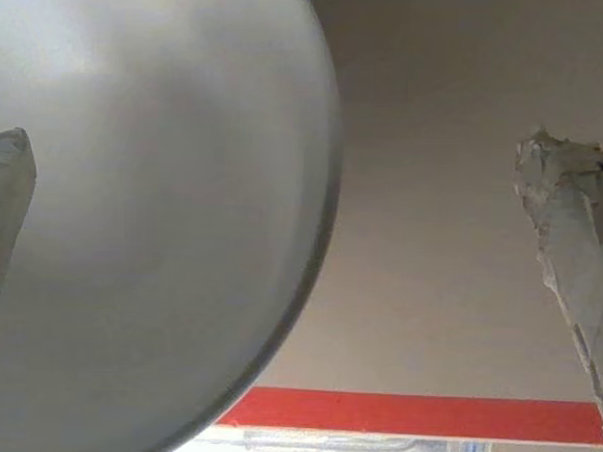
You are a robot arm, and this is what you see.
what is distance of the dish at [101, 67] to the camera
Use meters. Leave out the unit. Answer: 0.157
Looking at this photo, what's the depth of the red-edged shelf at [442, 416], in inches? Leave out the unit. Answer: 6.7
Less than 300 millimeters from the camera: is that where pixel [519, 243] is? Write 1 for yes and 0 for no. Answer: 1
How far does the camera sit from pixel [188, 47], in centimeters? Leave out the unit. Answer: 14.9
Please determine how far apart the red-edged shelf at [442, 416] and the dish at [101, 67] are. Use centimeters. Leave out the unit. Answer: 11.8
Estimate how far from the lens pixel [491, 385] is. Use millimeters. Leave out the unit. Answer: 170
